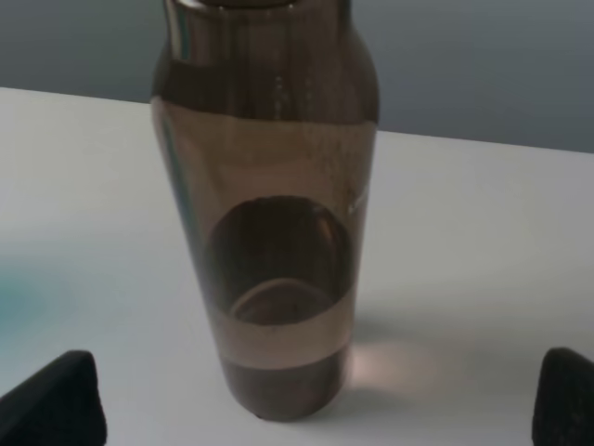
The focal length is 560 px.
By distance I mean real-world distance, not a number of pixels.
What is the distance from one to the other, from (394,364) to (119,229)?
0.194 metres

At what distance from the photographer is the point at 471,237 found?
0.362m

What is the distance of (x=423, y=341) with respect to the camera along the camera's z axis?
12.38 inches

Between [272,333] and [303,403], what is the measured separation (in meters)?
0.068

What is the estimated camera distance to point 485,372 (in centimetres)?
30.2

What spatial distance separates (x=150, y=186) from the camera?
392mm

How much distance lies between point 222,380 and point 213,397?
1.0cm

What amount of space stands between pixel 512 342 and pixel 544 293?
0.137ft

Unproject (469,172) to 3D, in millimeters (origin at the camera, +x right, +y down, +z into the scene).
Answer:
(120, -36, 400)

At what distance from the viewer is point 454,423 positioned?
0.284m

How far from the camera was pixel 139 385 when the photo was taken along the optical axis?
0.979 feet

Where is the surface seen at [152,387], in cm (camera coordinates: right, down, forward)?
(-7.6, 8.6, 29.7)

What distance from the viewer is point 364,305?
0.330m

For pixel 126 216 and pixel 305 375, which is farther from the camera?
pixel 126 216

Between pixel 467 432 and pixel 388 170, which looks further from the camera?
pixel 388 170

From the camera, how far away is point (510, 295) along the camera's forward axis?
0.334 metres

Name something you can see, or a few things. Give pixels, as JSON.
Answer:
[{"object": "bottle", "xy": [270, 233]}]
